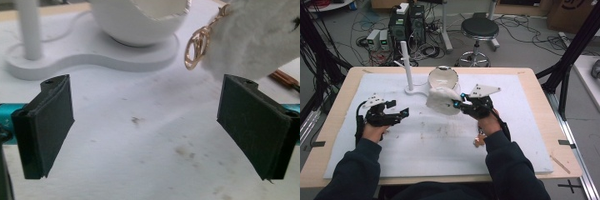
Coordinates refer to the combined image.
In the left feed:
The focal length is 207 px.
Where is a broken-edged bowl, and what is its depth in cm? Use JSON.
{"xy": [140, 9], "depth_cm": 22.5}
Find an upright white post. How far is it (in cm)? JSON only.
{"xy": [28, 14], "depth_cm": 19.7}
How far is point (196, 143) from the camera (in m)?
0.20
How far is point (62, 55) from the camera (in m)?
0.24
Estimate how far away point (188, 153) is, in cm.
18.8
